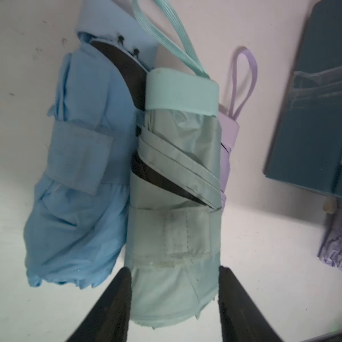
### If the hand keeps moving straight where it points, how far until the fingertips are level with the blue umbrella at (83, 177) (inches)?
Around 1.1 in

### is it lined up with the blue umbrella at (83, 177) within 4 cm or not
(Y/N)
N

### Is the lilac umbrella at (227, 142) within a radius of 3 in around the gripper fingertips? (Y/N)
N

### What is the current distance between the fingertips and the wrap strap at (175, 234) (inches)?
Around 1.1 in

